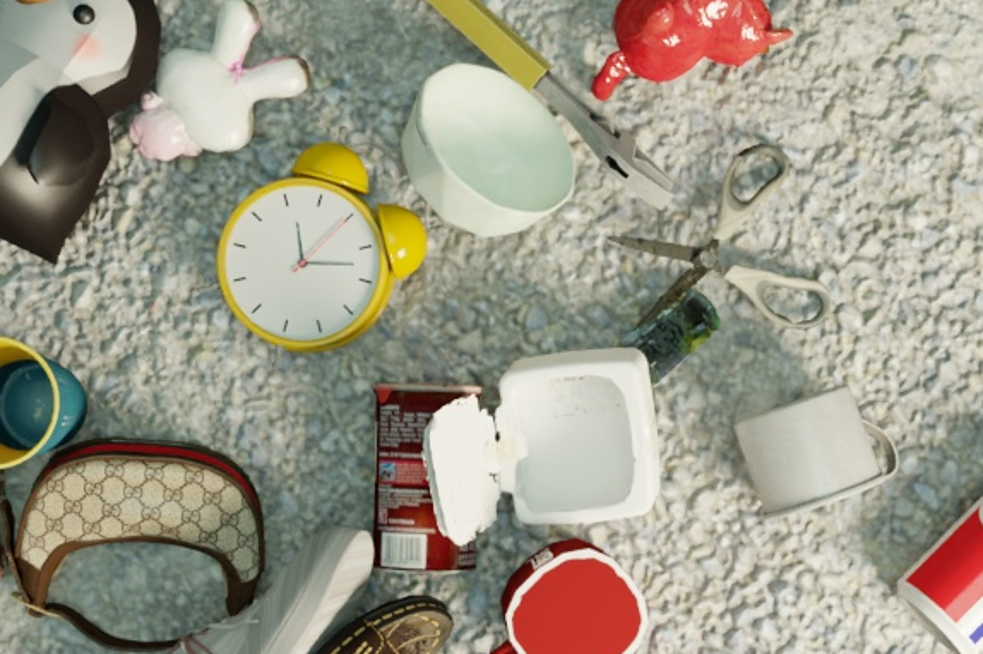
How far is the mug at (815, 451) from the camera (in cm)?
103.6
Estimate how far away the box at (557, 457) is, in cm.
98.5
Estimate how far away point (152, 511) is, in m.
0.98
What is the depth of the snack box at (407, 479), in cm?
102.0
